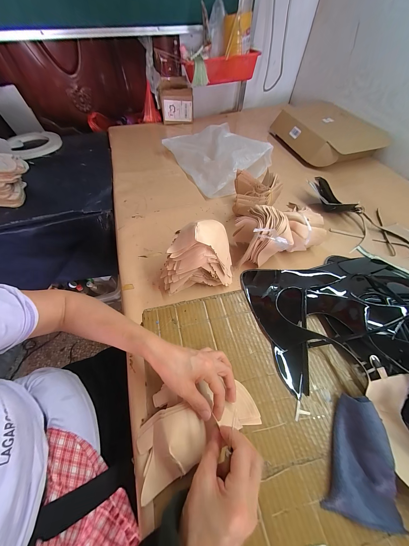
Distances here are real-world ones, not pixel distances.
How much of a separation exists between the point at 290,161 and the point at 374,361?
2.599 feet

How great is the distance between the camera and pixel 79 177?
2.276 ft

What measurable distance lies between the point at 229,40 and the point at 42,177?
85.7 centimetres

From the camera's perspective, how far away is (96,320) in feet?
1.019

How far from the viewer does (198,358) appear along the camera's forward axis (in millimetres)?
276

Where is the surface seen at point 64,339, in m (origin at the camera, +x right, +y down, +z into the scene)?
(-0.846, 0.401, 1.135)

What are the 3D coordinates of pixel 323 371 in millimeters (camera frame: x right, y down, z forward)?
(216, 179, 341)

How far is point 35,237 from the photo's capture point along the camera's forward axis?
0.608 m

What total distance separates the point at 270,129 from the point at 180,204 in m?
0.701

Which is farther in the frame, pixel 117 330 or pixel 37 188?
pixel 37 188

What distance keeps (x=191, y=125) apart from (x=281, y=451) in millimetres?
1243

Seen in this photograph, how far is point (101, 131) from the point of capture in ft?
3.140

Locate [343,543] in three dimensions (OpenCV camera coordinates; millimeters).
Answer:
(175, 339, 235)

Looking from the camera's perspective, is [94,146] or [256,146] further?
[94,146]

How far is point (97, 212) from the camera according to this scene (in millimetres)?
599

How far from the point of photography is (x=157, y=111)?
1002mm

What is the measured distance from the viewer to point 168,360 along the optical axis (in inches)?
10.41

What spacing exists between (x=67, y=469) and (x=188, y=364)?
0.699 feet

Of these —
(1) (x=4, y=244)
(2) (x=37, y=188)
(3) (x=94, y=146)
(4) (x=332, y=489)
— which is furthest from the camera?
(3) (x=94, y=146)

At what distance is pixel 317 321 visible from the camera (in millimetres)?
392

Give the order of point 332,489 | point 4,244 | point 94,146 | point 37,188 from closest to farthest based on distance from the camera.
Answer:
point 332,489, point 4,244, point 37,188, point 94,146

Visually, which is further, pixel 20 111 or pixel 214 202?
pixel 20 111

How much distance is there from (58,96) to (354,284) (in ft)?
4.987
